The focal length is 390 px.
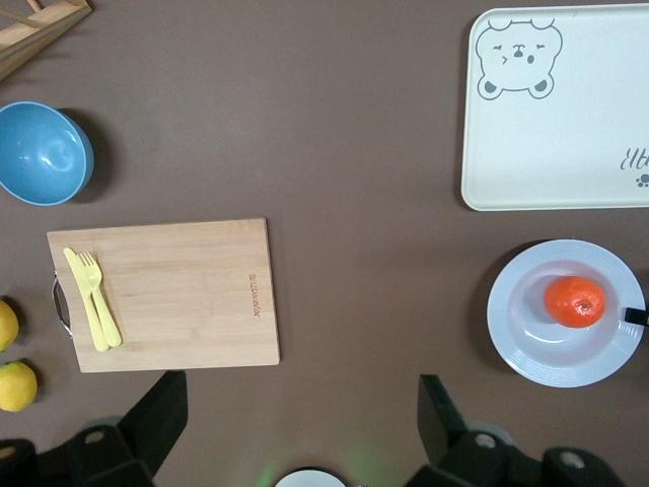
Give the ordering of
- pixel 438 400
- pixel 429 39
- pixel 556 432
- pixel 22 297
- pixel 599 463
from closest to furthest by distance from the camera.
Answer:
pixel 599 463 < pixel 438 400 < pixel 429 39 < pixel 22 297 < pixel 556 432

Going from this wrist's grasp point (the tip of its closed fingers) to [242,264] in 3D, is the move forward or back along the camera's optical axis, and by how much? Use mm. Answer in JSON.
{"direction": "forward", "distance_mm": 427}

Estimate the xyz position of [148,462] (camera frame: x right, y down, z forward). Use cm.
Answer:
(-5.5, 6.6, 12.0)

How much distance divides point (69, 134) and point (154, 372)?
0.389 meters

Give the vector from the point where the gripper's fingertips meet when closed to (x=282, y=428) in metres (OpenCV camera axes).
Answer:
(-0.068, 0.250, 0.513)

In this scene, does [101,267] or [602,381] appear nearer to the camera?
[101,267]

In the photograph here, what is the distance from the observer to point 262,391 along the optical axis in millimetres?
659

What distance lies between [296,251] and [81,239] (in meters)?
0.324

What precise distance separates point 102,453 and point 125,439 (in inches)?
0.48

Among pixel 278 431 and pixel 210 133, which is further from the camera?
pixel 278 431

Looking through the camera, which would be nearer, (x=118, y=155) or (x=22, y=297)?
(x=118, y=155)

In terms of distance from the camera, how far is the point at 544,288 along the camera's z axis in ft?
1.946

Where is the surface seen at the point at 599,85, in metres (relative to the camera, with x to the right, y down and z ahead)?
(0.375, -0.223, 0.536)

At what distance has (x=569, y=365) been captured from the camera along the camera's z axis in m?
0.621

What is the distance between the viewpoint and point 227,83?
1.779 ft

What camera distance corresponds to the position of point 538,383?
61.9cm

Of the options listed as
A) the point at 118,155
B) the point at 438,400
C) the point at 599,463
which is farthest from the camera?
the point at 118,155

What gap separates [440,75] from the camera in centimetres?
53.7

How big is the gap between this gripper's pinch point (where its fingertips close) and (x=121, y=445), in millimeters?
75

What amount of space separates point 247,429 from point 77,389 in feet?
0.975

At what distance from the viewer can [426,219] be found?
1.923ft

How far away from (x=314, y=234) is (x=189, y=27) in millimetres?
331

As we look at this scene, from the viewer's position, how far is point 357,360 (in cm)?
64.3

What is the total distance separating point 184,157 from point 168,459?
528 mm

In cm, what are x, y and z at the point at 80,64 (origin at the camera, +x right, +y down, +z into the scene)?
(-34.1, -25.3, 53.8)

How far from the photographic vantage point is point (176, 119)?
1.819 feet

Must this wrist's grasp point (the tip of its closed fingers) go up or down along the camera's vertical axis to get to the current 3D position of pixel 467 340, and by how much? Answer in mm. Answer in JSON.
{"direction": "down", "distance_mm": 88}
